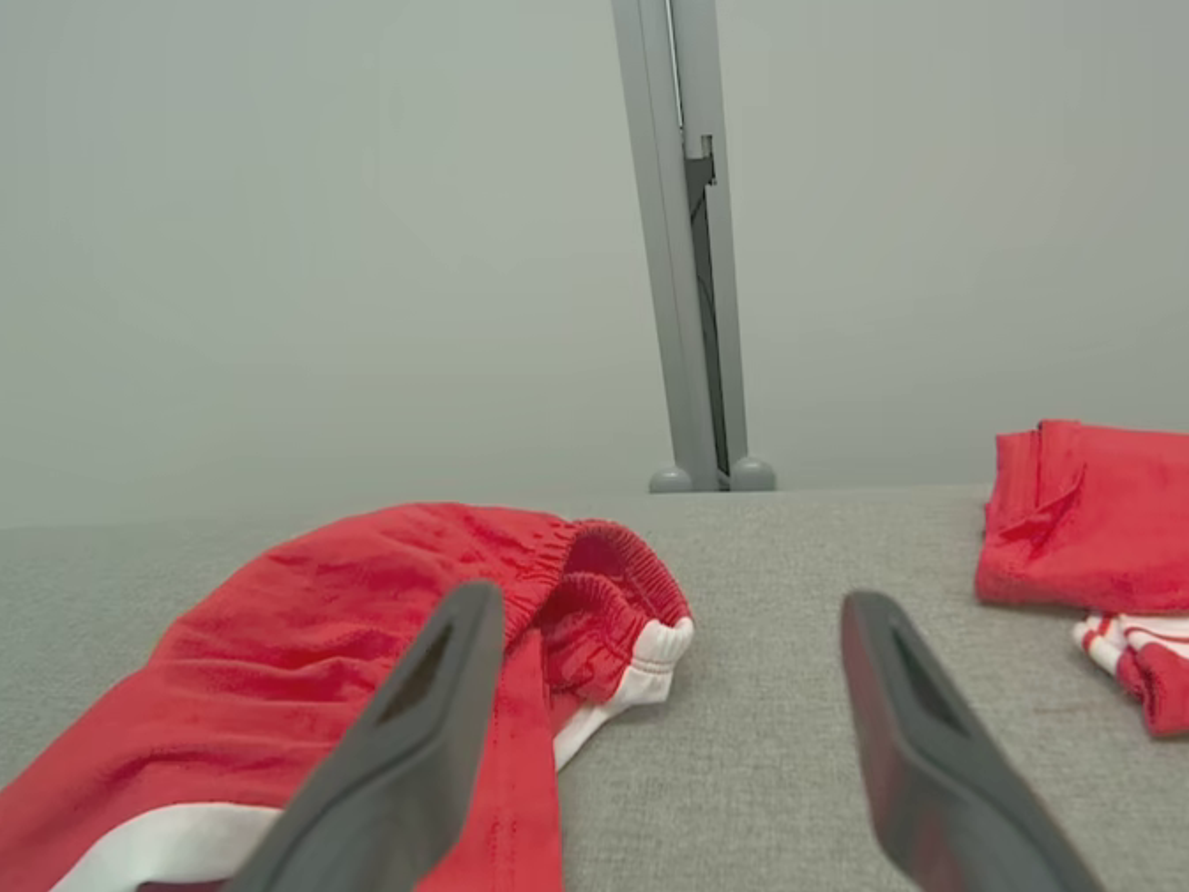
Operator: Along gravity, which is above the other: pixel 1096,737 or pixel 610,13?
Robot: pixel 610,13
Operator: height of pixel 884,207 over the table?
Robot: 6.3 cm
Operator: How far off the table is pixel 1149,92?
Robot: 12.2 cm
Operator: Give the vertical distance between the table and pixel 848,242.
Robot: 4.1 cm
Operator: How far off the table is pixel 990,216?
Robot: 5.2 cm
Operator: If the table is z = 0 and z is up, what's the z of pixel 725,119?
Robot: 13.1 cm
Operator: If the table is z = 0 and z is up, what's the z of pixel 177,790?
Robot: 6.7 cm
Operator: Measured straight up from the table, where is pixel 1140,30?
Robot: 15.8 cm
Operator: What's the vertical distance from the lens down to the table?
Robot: 19.8 cm
